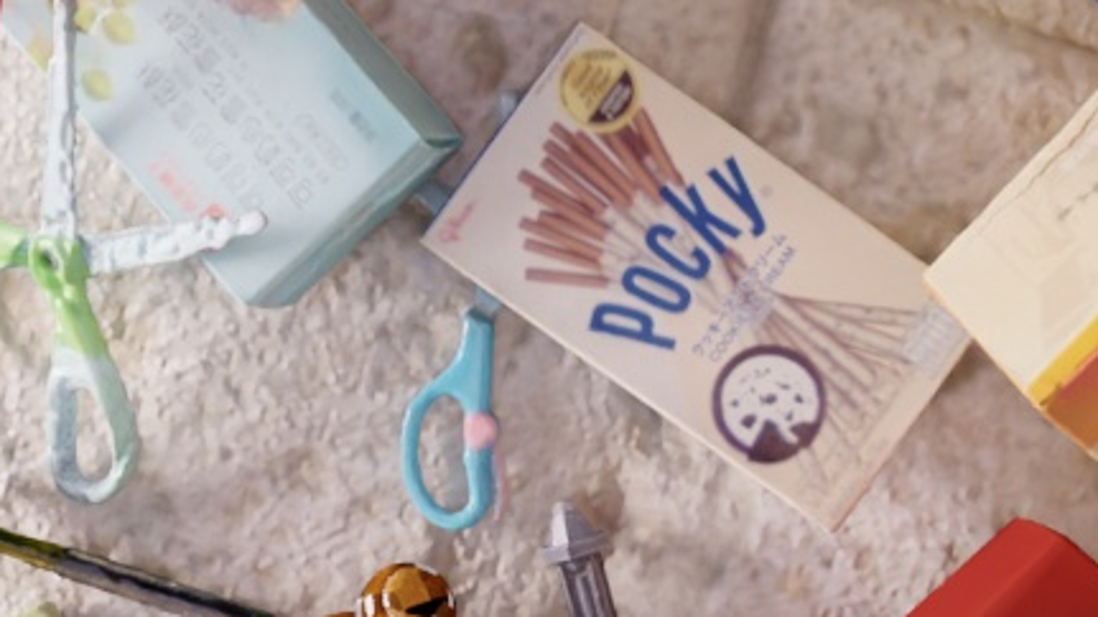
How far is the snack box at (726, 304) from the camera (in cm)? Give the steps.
Opposite edges: (500, 127), (914, 423)
Actual span ≈ 15.0 cm
Span in the image = √((914 − 500)² + (423 − 127)²) = 509 px
Focal length ≈ 2340 px
Distance = focal length × actual span ÷ span in the image = 2340 × 15.0 ÷ 509 = 69.0 cm
